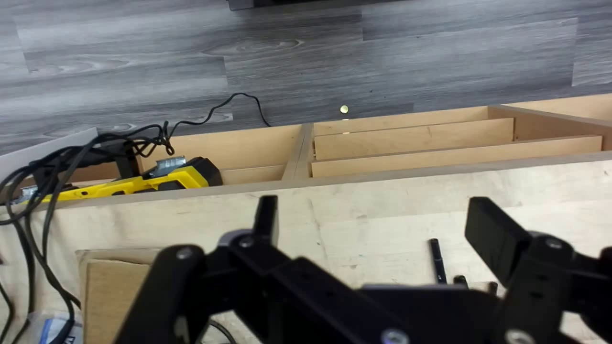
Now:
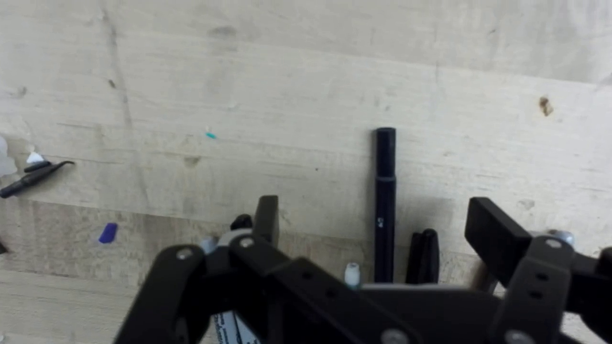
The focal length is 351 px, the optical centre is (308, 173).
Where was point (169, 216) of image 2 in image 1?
hidden
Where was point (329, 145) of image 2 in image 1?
[411, 249]
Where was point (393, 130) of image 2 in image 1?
[436, 239]
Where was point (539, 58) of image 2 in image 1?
hidden
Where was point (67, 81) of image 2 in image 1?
[300, 246]
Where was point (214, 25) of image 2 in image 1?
[358, 215]
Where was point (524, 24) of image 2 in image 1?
[479, 192]
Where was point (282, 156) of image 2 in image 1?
[391, 257]
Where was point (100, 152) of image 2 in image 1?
hidden
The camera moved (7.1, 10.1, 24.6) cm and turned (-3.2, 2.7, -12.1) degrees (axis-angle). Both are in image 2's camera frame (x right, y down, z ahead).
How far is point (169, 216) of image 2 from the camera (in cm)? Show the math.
Match in image 1: hidden, so can't triangulate
Depth ≈ 18.8 cm
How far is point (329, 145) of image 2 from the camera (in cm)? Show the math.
Match in image 1: (411, 249)
Lens distortion: small
Without the rotation = (411, 249) rotated by (3.2, -2.7, 12.1) degrees = (377, 246)
Disparity in y = 246 − 145 = 101 px
Pixels from centre = 246 − 173 = 73 px
Depth = (focal length × move down − pixels from centre × move ahead) ÷ disparity = (351 × 10.1 − 73 × 24.6) ÷ 101 = (3545.1 − 1795.8) ÷ 101 = 1749.3 ÷ 101 = 17.3 cm
